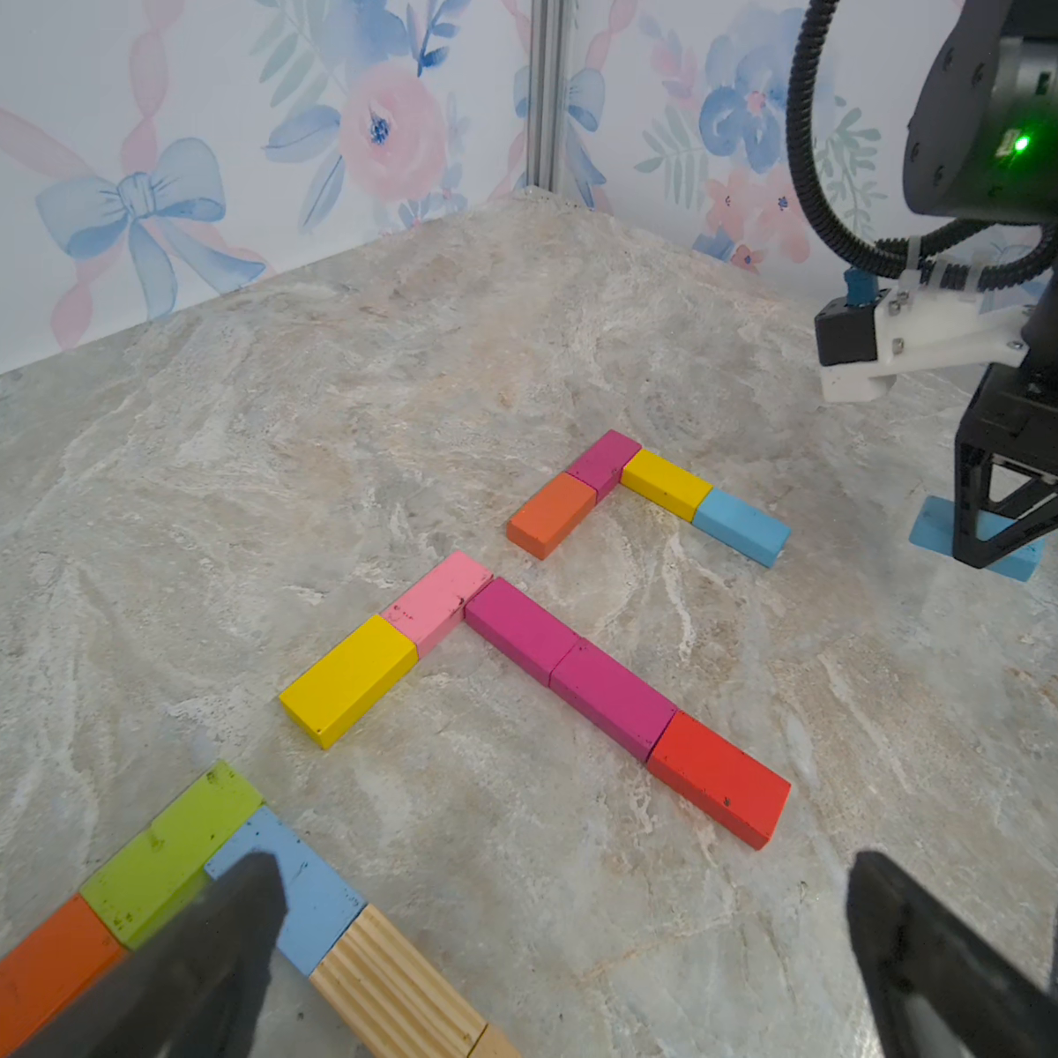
Prompt: Grasp planning: width of the wood block near (711, 773)?
Response: Maybe 1.3 inches.

Prompt: distance camera the wooden block near (382, 986)
Response: Its depth is about 8.4 inches.

Prompt: the wood block near (711, 773) or the blue block near (324, 905) nearer to camera
Response: Going with the blue block.

Prompt: I want to know how far the orange block near (70, 949) is from the camera.
Response: Looks like 8.3 inches.

